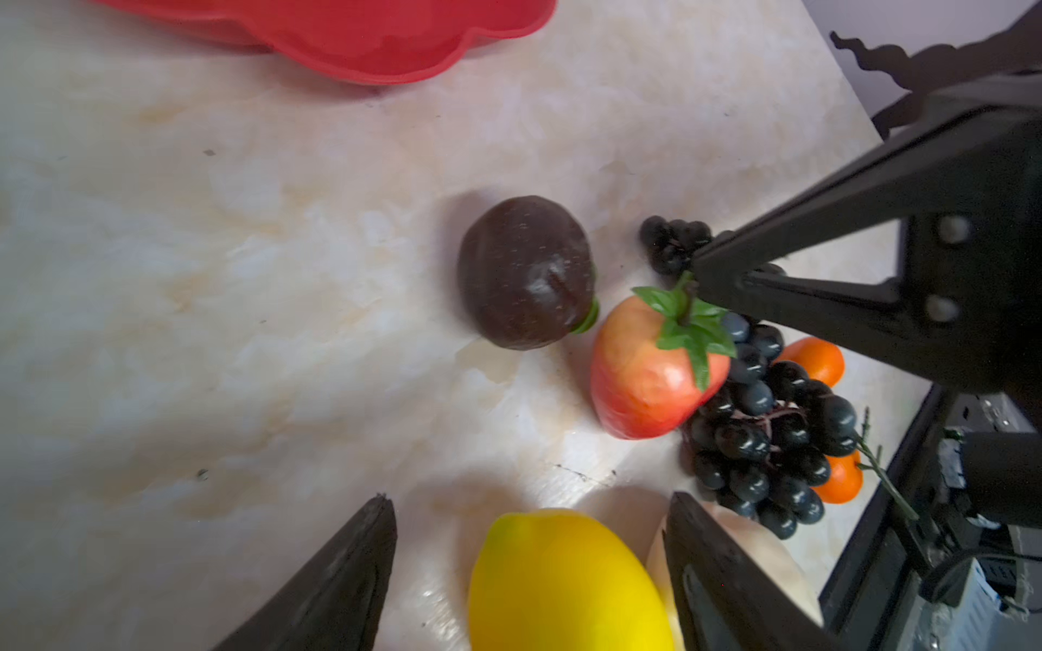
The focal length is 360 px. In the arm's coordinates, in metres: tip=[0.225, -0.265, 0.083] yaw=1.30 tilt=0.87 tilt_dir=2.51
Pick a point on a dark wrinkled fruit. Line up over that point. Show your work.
Dark wrinkled fruit: pixel (522, 265)
Where the gripper would land: (461, 489)
Gap right in the picture ≈ 0.006 m
Gap up in the picture ≈ 0.076 m
Picture right, in the arm's axes = (cos(yaw), sin(yaw)) = (cos(1.30), sin(1.30)) = (0.267, 0.964)
Picture up, in the arm's axes = (-sin(yaw), cos(yaw)) = (-0.964, 0.267)
Move = gap right · picture right + gap up · picture up = 0.006 · (0.267, 0.964) + 0.076 · (-0.964, 0.267) = (-0.072, 0.026) m
Target = tip + move = (0.225, -0.265) + (-0.072, 0.026) = (0.153, -0.239) m
Distance to move = √((-0.072)² + 0.026²) = 0.077 m
Lined up already (within 0.02 m)? 0.077 ≥ 0.02, so no
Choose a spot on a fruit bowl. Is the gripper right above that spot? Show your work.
Fruit bowl: pixel (367, 42)
Where the gripper would land: (461, 489)
Gap right in the picture ≈ -0.065 m
Gap up in the picture ≈ 0.206 m
Picture right, in the arm's axes = (cos(yaw), sin(yaw)) = (cos(1.30), sin(1.30)) = (0.267, 0.964)
Picture up, in the arm's axes = (-sin(yaw), cos(yaw)) = (-0.964, 0.267)
Move = gap right · picture right + gap up · picture up = -0.065 · (0.267, 0.964) + 0.206 · (-0.964, 0.267) = (-0.216, -0.008) m
Target = tip + move = (0.225, -0.265) + (-0.216, -0.008) = (0.009, -0.273) m
Distance to move = √((-0.216)² + (-0.008)²) = 0.216 m
Lined up (within 0.02 m)? 0.216 ≥ 0.02, so no
